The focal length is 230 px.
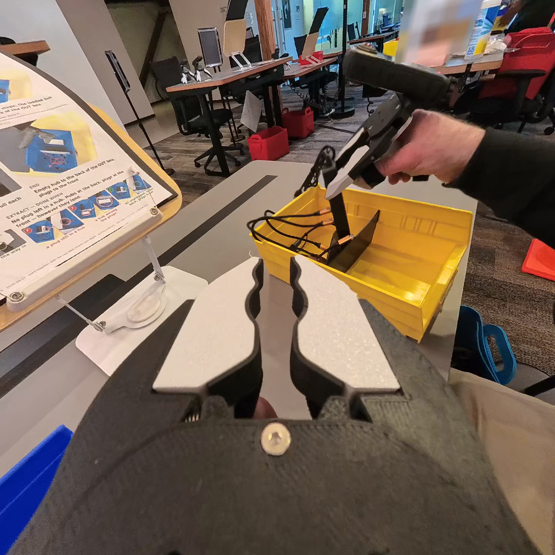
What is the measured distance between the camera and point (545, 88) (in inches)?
57.10

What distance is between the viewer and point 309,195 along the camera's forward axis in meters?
0.488

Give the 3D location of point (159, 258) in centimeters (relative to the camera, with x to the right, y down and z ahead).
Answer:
(-29.4, -4.6, 58.0)

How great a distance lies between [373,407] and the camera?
58 mm

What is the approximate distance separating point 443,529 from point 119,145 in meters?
0.516

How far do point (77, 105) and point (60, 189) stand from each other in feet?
0.508

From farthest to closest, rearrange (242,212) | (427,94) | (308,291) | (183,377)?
(242,212) > (427,94) > (308,291) > (183,377)

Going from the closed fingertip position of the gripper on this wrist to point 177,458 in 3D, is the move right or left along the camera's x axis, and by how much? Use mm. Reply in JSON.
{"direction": "left", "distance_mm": 20}

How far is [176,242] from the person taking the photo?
0.621m

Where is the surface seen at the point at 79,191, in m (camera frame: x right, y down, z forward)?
(-0.285, -0.124, 0.335)

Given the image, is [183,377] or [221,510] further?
[183,377]

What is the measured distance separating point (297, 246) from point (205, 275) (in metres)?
0.209

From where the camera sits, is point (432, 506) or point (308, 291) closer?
point (432, 506)

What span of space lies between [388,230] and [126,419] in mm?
483

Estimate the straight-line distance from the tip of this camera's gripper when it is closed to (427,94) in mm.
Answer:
297

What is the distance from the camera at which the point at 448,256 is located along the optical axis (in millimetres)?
404

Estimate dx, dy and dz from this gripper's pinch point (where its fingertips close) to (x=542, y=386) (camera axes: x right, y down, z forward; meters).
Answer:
(0.863, 0.367, 0.617)

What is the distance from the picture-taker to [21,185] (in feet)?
1.000

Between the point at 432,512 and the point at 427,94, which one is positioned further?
the point at 427,94

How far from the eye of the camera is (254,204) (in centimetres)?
69.6

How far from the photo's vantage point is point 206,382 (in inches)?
2.50

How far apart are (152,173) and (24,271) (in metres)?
0.225

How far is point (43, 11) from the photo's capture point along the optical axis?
2.920m

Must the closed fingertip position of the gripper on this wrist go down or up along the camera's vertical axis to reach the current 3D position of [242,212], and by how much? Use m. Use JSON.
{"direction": "up", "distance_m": 0.181}

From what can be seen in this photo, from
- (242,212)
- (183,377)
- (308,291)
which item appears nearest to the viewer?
(183,377)

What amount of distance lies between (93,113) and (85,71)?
15.662 ft

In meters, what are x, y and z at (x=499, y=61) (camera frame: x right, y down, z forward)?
(1.079, -1.051, 1.132)
